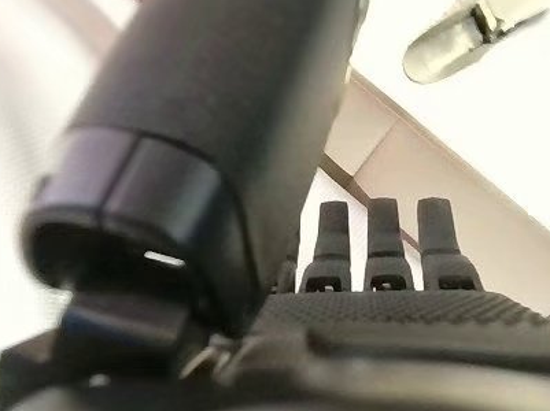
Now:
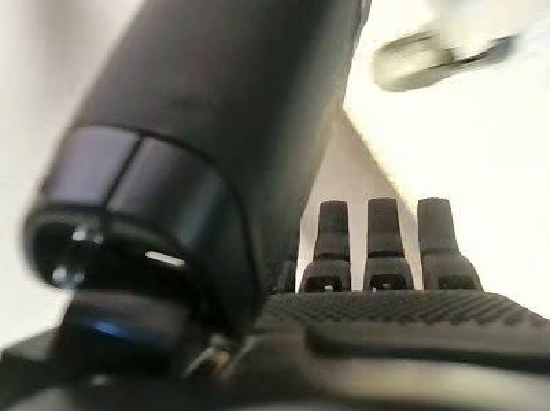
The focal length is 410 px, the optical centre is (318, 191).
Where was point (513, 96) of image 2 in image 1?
out of view
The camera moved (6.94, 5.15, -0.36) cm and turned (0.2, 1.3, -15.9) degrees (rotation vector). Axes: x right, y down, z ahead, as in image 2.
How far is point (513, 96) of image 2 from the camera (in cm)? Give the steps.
Match in image 1: out of view, so can't triangulate
Depth by eye ≈ 58.2 cm
